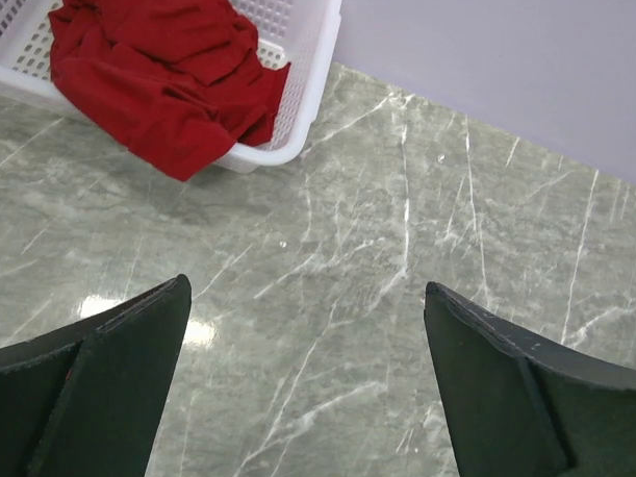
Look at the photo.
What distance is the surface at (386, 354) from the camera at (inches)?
About 17.3 in.

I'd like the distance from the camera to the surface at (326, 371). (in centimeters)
About 41.7 cm.

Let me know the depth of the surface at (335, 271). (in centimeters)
About 45.5 cm.

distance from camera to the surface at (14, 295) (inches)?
About 14.2 in.

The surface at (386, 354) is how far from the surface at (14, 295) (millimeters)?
About 362 mm.

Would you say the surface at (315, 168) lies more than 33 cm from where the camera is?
Yes.

